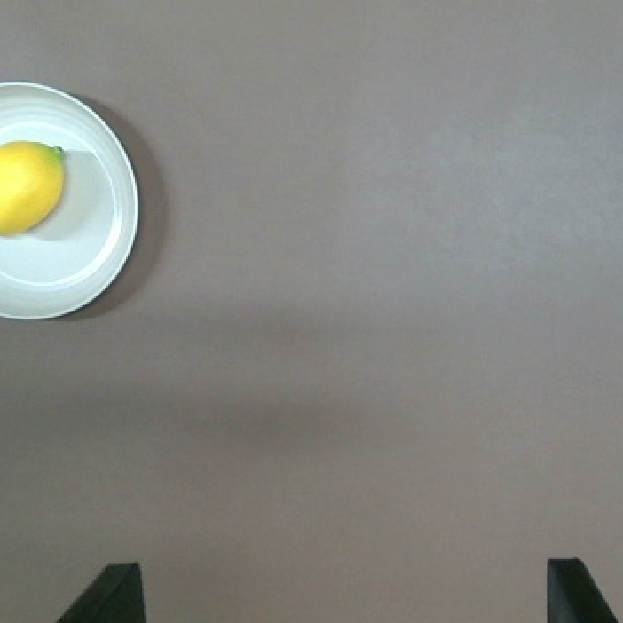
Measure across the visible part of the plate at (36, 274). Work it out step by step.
Actual size ≈ 19.8 cm
Opposite edges: (22, 82), (22, 318)
Apparent size = 318 - 82 = 236 px
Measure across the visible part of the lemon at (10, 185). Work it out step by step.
Actual size ≈ 7.5 cm
Opposite edges: (10, 142), (10, 235)
Apparent size = 235 - 142 = 93 px
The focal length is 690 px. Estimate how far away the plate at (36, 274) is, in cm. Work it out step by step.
Distance = focal length · actual size / apparent size = 690 · 19.8 / 236 = 57.9 cm
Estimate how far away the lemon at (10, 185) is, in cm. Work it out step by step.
Distance = focal length · actual size / apparent size = 690 · 7.5 / 93 = 55.6 cm
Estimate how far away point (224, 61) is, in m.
0.576
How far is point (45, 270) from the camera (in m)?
0.594
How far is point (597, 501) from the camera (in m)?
0.615
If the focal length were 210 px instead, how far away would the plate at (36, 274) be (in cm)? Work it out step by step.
Distance = focal length · actual size / apparent size = 210 · 19.8 / 236 = 17.6 cm
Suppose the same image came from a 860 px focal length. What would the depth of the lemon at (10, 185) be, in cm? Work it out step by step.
Distance = focal length · actual size / apparent size = 860 · 7.5 / 93 = 69.4 cm
